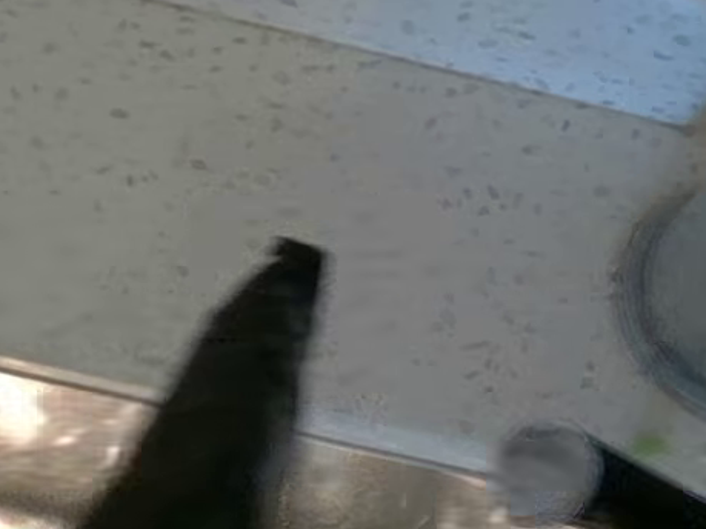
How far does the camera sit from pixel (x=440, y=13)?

Approximately 0.216 metres

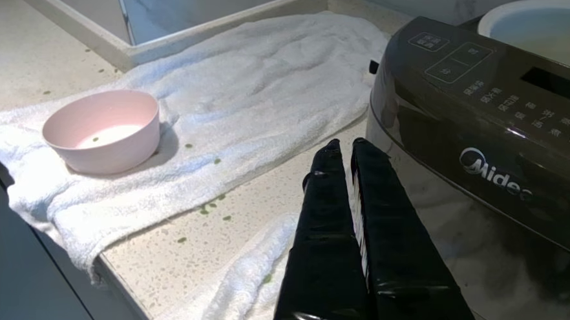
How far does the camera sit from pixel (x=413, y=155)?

Approximately 0.241 metres

